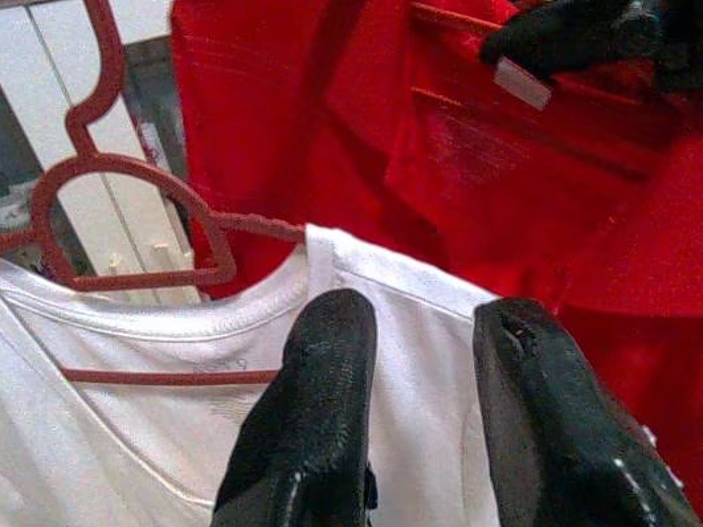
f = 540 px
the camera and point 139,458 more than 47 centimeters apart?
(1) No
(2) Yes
1
